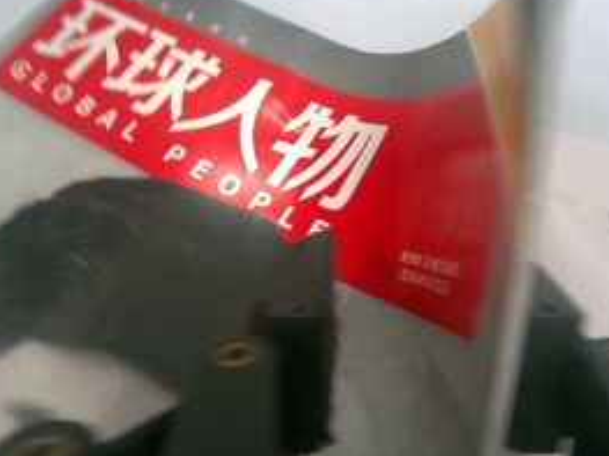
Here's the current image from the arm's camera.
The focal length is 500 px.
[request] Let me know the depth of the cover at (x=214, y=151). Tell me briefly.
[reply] About 14.5 cm.
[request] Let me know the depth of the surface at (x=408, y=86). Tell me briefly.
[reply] About 13.7 cm.
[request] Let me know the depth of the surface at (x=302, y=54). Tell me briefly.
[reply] About 15.7 cm.
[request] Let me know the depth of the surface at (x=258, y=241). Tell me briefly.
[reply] About 11.8 cm.
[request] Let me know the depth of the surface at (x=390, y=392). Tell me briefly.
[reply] About 8.9 cm.
